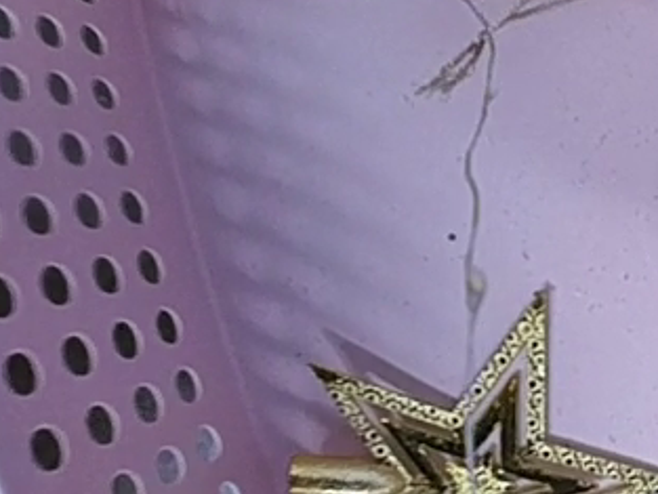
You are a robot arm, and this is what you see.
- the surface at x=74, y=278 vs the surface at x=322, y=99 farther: surface at x=322, y=99
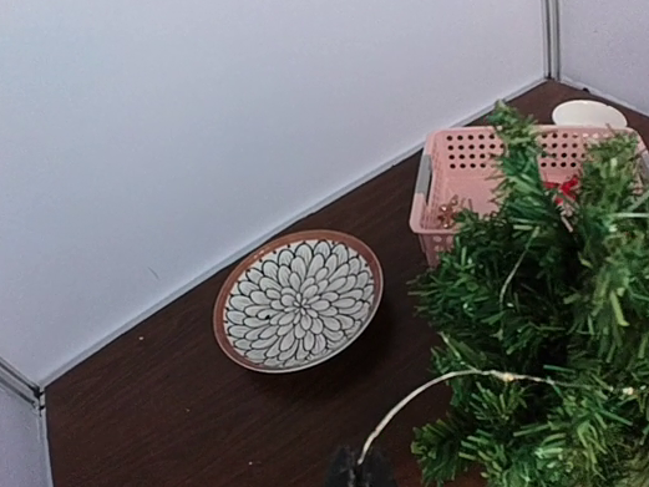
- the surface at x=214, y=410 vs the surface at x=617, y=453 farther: surface at x=214, y=410
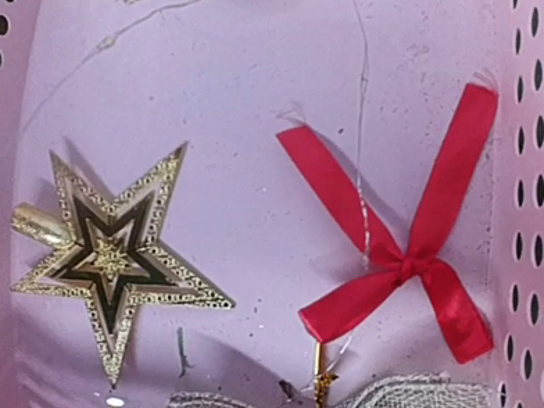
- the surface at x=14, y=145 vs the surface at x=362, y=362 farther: surface at x=14, y=145
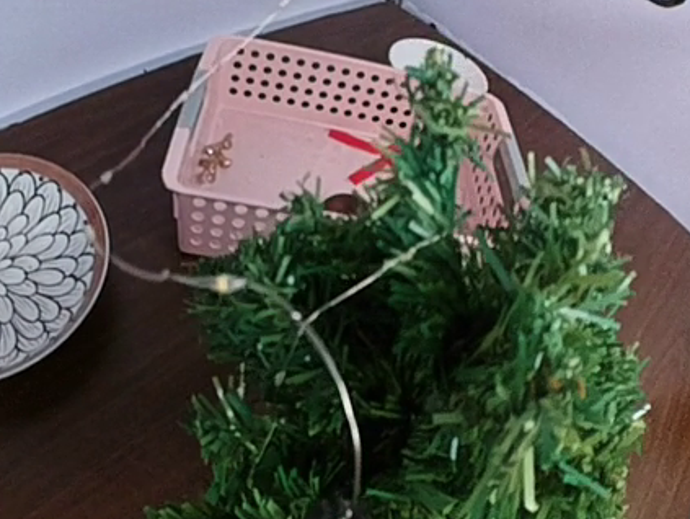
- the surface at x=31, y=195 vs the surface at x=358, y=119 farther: surface at x=358, y=119
